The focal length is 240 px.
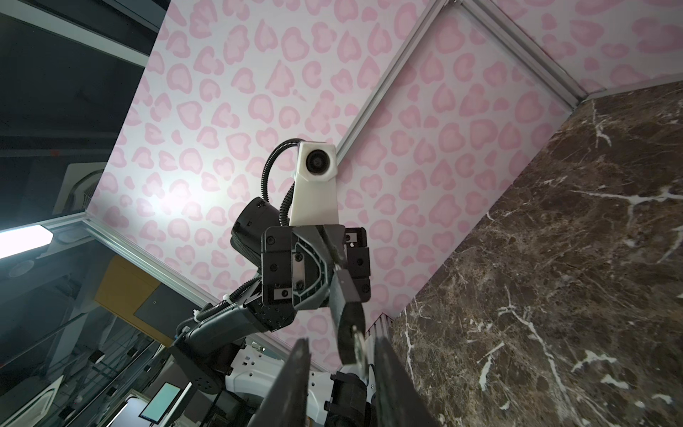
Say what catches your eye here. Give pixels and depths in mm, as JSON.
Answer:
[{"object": "small silver key", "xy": [358, 347], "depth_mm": 105}]

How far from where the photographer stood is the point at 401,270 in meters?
0.734

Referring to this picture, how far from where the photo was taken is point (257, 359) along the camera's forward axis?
0.456 m

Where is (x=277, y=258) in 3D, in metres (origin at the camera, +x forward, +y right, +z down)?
(0.216, -0.057, 0.037)

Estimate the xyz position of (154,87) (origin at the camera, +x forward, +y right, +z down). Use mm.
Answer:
(646, -502, -321)

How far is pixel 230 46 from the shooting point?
2.025 ft

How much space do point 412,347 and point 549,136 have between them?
61.0cm

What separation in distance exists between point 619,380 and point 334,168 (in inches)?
14.42

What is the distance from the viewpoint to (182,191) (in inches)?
27.94

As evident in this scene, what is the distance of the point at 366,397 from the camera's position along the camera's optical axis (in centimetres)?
48.3

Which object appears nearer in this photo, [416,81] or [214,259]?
[416,81]

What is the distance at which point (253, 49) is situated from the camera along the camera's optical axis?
2.024 ft

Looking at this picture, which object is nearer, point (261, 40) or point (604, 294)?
point (604, 294)

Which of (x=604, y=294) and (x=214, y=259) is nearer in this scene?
(x=604, y=294)

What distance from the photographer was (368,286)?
0.224 m

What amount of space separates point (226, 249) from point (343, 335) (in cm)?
73.2

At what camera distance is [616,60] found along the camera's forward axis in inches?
17.95

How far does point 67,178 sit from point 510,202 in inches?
117.69
